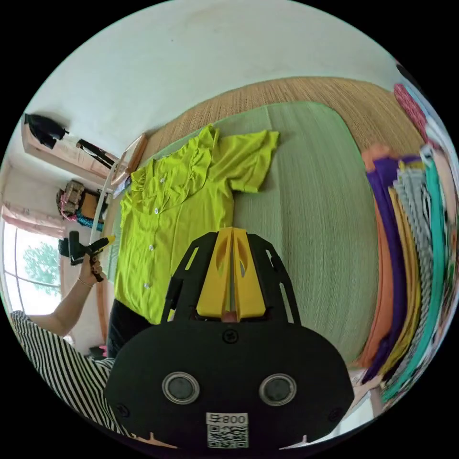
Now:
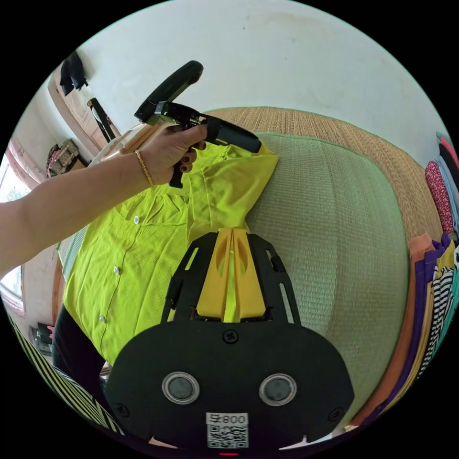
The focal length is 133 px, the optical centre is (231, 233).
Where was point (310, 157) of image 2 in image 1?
[258, 125]
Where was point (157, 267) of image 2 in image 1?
[176, 231]
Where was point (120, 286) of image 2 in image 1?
[155, 256]
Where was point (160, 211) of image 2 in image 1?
[169, 199]
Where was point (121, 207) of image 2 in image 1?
[143, 208]
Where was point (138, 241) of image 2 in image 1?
[161, 222]
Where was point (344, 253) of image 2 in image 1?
[287, 182]
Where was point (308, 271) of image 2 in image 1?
[260, 202]
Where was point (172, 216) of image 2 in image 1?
[177, 199]
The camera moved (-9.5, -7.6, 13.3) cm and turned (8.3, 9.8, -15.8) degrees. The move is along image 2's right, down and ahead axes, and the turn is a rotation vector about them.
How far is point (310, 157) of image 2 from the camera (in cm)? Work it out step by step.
In image 1: (258, 125)
Lens distortion: too large to triangulate
Depth by eye ≈ 28.1 cm
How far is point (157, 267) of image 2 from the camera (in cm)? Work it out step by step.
In image 1: (176, 231)
Lens distortion: too large to triangulate
Depth by eye ≈ 24.0 cm
